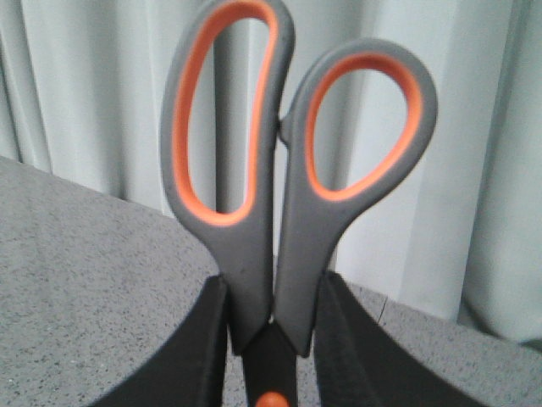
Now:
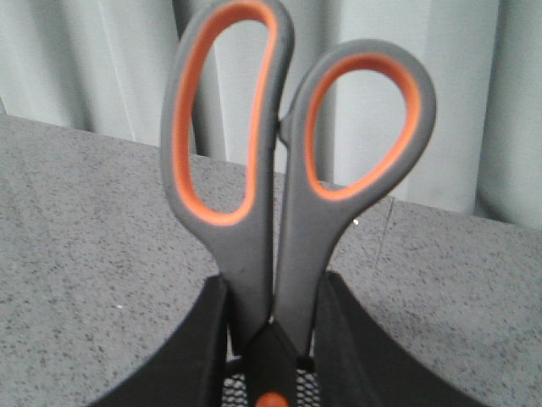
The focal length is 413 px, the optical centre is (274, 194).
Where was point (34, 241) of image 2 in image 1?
[69, 305]
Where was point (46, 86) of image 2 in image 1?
[92, 157]
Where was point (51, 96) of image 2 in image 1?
[95, 165]
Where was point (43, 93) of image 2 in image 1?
[88, 162]
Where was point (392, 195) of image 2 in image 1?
[386, 294]
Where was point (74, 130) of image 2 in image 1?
[111, 197]
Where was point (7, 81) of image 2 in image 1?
[58, 147]
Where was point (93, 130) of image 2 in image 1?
[128, 199]
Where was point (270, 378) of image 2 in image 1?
moved
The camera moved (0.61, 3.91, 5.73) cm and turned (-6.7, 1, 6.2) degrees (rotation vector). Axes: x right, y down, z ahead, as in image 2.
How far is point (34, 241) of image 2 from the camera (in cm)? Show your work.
Match in image 1: (69, 305)
Lens distortion: small
Corrected for the turn = (69, 305) rotated by (6.7, -1, -6.2) degrees = (76, 277)
Shift in x = 76 - 34 = 42 px
Pixels from centre = 76 - 274 = -198 px
Depth = (focal length · move right - pixels from centre · move ahead) / shift = (413 · 0.61 - (-198) · 5.73) / 42 = (251.93 - (-1134.54)) / 42 = 1386.47 / 42 = 33.0 cm
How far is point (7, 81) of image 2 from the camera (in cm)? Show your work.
Match in image 1: (58, 147)
Lens distortion: small
Corrected for the turn = (58, 147) rotated by (6.7, -1, -6.2) degrees = (38, 121)
Shift in y = 121 - 81 = 40 px
Pixels from centre = 121 - 194 = -73 px
Depth = (focal length · move down - pixels from centre · move ahead) / shift = (413 · 3.91 - (-73) · 5.73) / 40 = (1614.83 - (-418.29)) / 40 = 2033.12 / 40 = 50.8 cm
